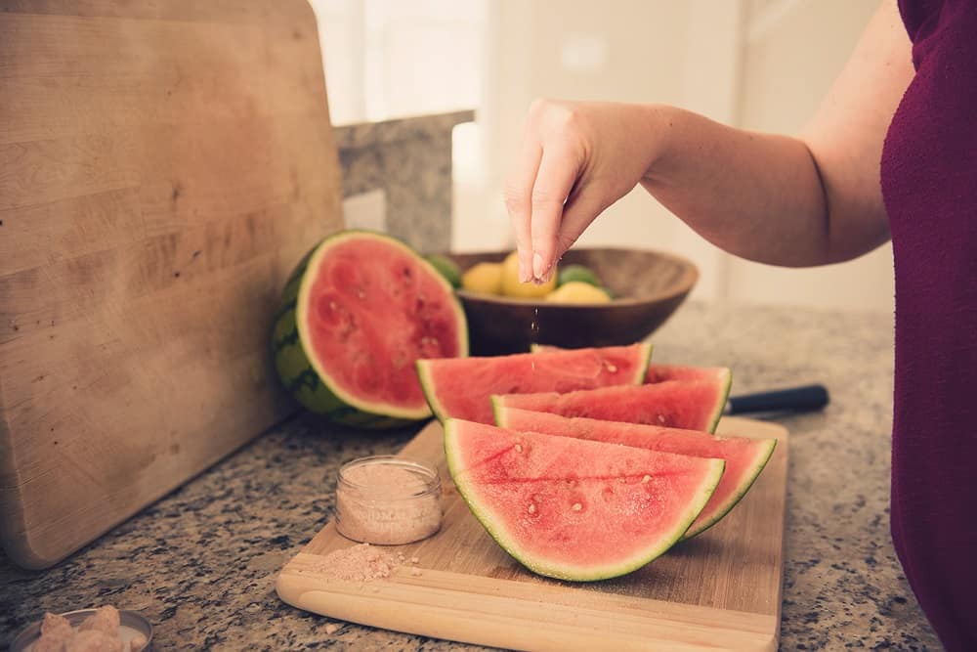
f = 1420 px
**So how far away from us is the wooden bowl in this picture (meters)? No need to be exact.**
Depth: 1.45m.

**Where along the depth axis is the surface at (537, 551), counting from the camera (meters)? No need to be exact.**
I'd say 1.09m.

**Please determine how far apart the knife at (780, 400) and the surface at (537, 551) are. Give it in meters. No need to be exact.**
I get 0.48m.

